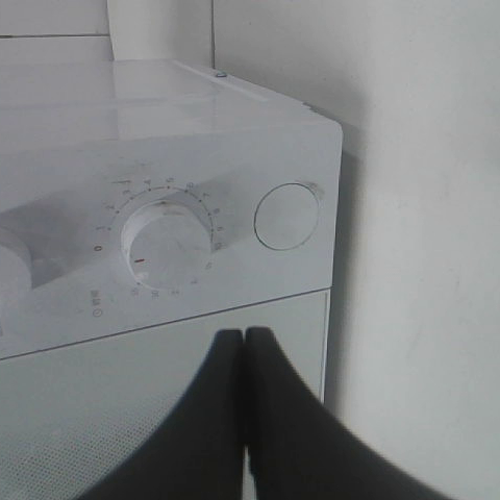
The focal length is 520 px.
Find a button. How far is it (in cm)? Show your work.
Pixel: (286, 217)
Edge pixels: (286, 183), (286, 249)
Apparent size = 249 - 183 = 66 px
Actual size ≈ 3.4 cm
Depth = focal length · actual size / apparent size = 520 · 3.4 / 66 = 26.8 cm
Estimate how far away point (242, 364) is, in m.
0.104
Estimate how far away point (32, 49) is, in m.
0.928
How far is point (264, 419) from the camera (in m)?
0.083
